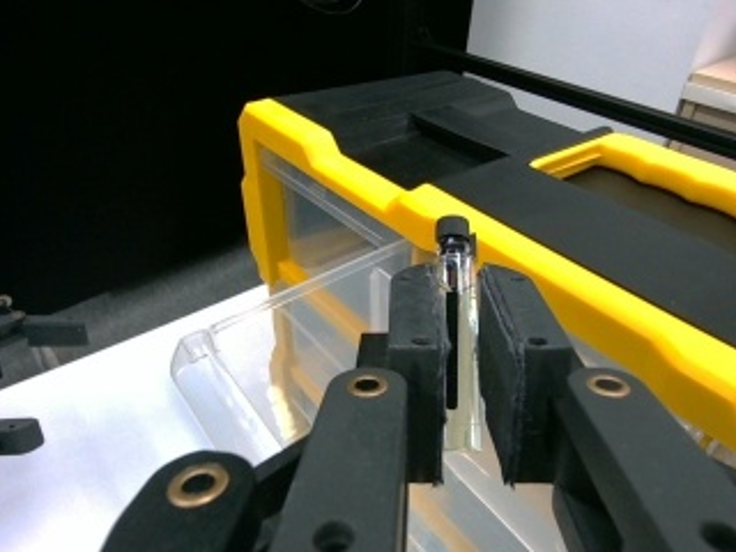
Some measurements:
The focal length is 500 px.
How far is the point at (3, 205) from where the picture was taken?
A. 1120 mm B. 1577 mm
A.
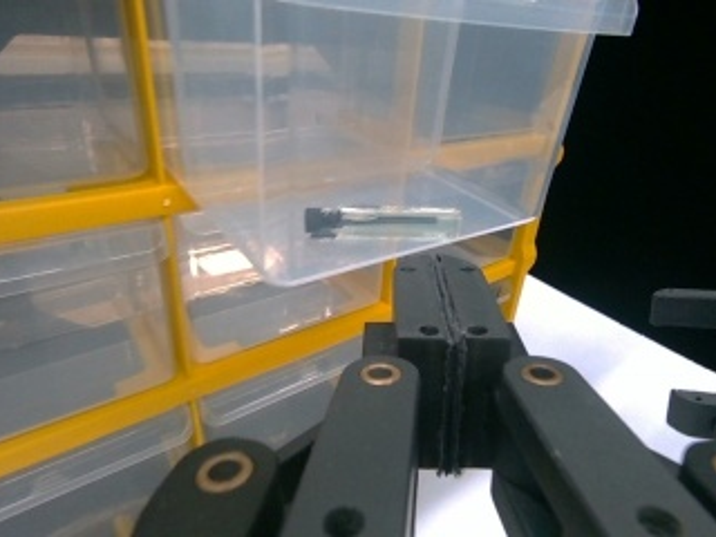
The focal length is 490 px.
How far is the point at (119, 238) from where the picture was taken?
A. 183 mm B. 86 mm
A.
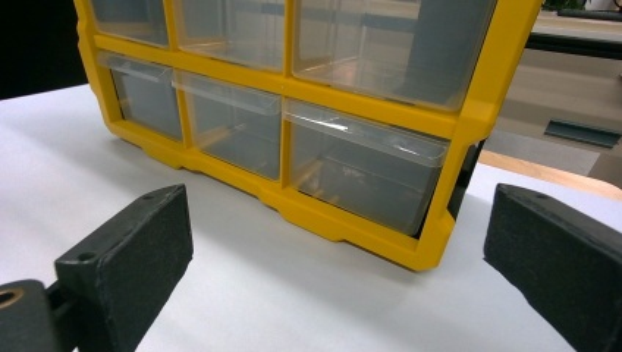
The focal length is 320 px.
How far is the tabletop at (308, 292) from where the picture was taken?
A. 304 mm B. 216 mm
B.
